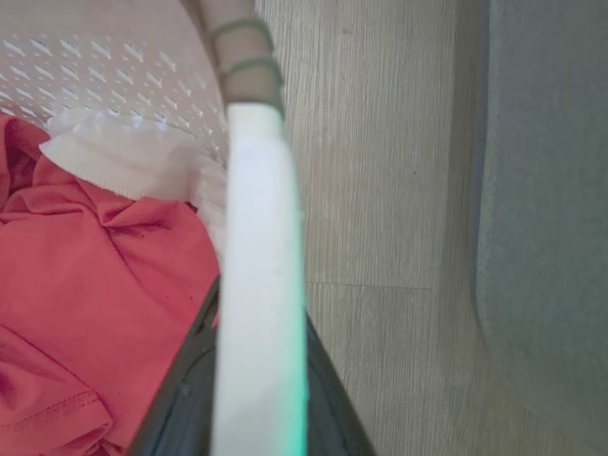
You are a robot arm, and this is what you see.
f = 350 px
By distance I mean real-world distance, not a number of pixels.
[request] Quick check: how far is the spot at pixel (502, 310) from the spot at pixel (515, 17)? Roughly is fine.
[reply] 17cm.
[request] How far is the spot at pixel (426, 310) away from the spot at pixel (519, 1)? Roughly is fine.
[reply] 26cm.
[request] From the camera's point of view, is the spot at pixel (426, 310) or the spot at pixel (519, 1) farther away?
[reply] The spot at pixel (426, 310).
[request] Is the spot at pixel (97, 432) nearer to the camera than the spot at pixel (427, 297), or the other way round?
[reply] The spot at pixel (97, 432).
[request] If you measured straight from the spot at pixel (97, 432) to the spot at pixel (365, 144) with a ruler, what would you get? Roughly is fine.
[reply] 33cm.
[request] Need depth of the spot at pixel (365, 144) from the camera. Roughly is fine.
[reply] 37cm.
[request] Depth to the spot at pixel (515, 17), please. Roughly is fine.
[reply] 22cm.
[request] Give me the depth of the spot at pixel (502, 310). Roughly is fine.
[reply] 22cm.
